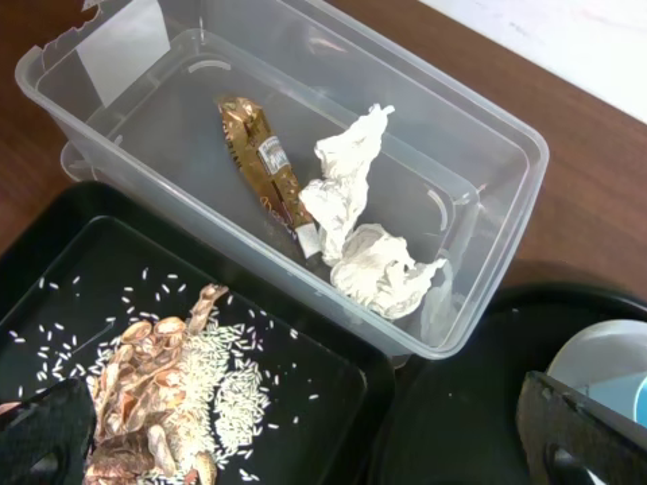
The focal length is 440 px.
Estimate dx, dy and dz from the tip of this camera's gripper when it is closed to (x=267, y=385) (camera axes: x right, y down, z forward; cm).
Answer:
(-3.7, 7.0, 22.0)

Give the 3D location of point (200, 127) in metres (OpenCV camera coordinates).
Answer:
(-0.109, -0.102, 0.383)

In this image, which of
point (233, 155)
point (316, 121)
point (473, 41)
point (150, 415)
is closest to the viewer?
point (150, 415)

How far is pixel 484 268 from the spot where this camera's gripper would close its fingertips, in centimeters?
21.2

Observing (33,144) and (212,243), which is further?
(33,144)

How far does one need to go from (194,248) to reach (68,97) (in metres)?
0.137

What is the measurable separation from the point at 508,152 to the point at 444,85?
0.070m

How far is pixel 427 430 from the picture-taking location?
1.067 feet

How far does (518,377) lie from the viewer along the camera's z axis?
1.159 ft

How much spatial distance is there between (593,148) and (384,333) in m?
0.358

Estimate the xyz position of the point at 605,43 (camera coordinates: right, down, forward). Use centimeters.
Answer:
(28.5, -20.1, 44.7)

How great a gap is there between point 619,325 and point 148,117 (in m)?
0.433

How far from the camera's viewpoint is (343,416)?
0.318 m

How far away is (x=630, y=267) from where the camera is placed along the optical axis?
0.416m

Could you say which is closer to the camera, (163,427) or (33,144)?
(163,427)

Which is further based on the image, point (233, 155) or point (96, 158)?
point (233, 155)

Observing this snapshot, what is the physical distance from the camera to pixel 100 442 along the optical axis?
0.882 ft

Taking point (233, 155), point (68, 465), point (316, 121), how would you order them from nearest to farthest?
point (68, 465) < point (233, 155) < point (316, 121)

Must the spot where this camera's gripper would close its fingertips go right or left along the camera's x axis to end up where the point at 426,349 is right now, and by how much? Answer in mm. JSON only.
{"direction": "right", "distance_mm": 61}

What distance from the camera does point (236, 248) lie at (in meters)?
0.280

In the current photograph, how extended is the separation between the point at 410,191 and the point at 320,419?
0.679 ft

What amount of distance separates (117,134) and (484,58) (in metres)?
0.387

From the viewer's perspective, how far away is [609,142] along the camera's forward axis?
0.471m

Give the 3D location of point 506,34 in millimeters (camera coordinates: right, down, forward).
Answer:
(201, -229, 486)

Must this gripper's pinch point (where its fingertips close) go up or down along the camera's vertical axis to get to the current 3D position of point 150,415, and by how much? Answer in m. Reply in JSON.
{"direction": "down", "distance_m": 0.081}

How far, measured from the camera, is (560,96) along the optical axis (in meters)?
0.483

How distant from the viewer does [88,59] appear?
30.0 centimetres
